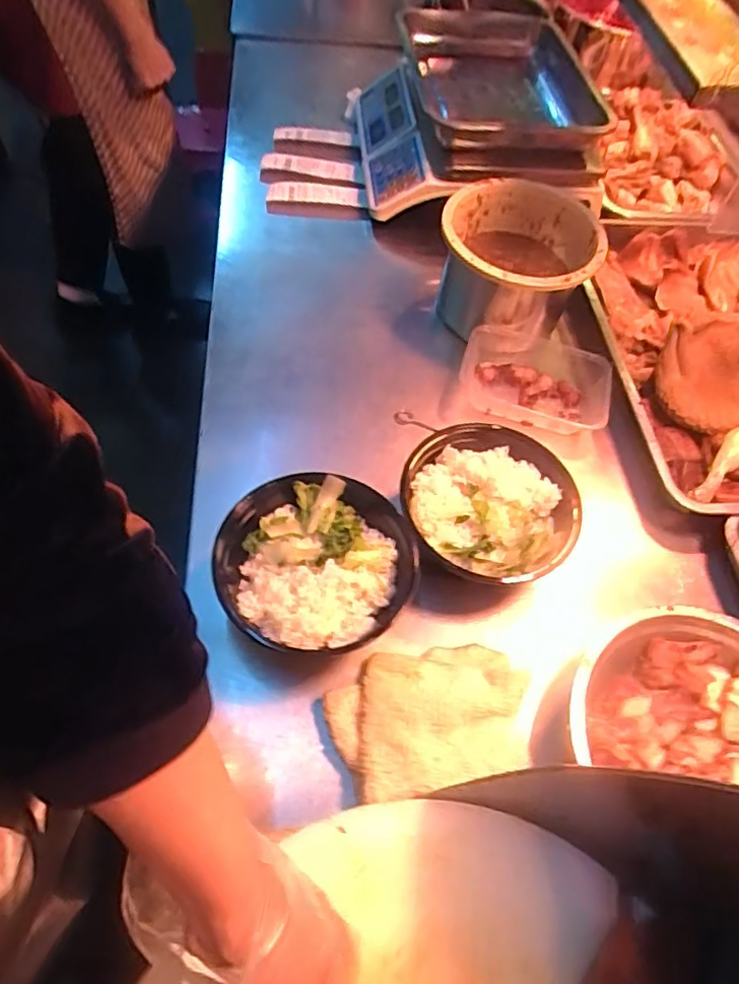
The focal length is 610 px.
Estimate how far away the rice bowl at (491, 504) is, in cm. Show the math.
Edges: (401, 504), (581, 504)
Physical span ≈ 17.3 cm
Apparent span = 581 − 401 = 180 px
Depth = focal length × physical span / apparent span = 610 × 17.3 / 180 = 58.6 cm
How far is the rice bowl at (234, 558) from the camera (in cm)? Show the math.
Edges: (211, 564), (419, 564)
Physical span ≈ 18.5 cm
Apparent span = 419 − 211 = 208 px
Depth = focal length × physical span / apparent span = 610 × 18.5 / 208 = 54.3 cm
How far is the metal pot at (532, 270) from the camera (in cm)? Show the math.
Edges: (444, 242), (608, 242)
Physical span ≈ 20.0 cm
Apparent span = 608 − 444 = 164 px
Depth = focal length × physical span / apparent span = 610 × 20.0 / 164 = 74.4 cm
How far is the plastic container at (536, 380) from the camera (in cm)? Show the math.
Edges: (461, 362), (610, 402)
Physical span ≈ 17.9 cm
Apparent span = √((610 − 461)² + (402 − 362)²) = 154 px
Depth = focal length × physical span / apparent span = 610 × 17.9 / 154 = 70.9 cm
